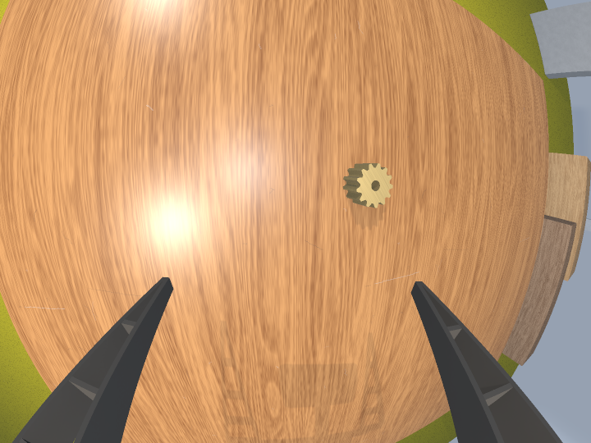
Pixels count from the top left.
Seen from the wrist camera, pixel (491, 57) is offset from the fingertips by 25.3 centimetres to the right.
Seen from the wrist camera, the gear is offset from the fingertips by 4.7 centimetres to the right.
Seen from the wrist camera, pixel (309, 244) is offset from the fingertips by 1.1 centimetres to the right.
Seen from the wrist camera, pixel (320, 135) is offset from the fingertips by 1.8 centimetres to the right.
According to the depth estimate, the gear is 15.6 centimetres from the camera.
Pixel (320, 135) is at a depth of 16.0 centimetres.
